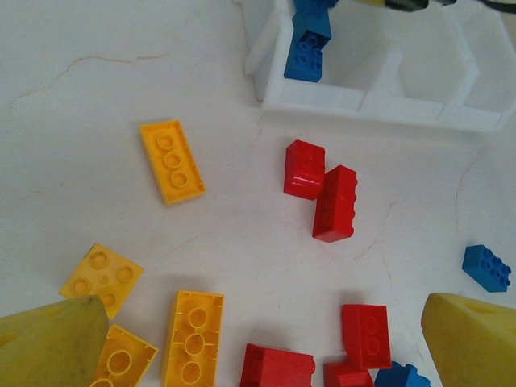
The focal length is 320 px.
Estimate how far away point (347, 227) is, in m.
0.267
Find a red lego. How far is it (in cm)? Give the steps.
Location: (305, 167)
Edges: (303, 197), (306, 142)
Size in pixels = sqrt((306 - 303)**2 + (197 - 142)**2) = 55 px
True size ~ 5.0 cm
Distance = focal length * true size / size in pixels = 320 * 5.0 / 55 = 29.1 cm
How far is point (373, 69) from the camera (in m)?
0.303
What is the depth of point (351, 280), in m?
0.290
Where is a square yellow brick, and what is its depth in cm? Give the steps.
Location: (105, 274)
Edges: (78, 266), (126, 296)
Size in pixels = sqrt((126 - 78)**2 + (296 - 266)**2) = 57 px
True size ~ 3.1 cm
Distance = focal length * true size / size in pixels = 320 * 3.1 / 57 = 17.4 cm
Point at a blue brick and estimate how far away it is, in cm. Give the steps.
Location: (482, 265)
Edges: (476, 280), (496, 257)
Size in pixels = sqrt((496 - 476)**2 + (280 - 257)**2) = 30 px
True size ~ 3.4 cm
Distance = focal length * true size / size in pixels = 320 * 3.4 / 30 = 36.3 cm
